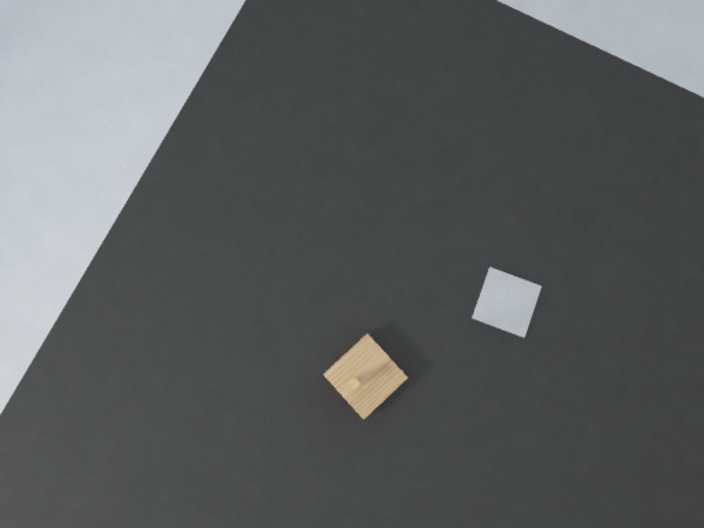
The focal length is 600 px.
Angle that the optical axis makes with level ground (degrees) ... 81
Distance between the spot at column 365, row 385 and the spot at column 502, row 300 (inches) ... 9
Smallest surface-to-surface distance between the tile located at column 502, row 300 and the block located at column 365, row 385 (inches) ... 5
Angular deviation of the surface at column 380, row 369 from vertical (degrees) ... 90
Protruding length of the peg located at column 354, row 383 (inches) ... 1
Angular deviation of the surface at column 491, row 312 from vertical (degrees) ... 90
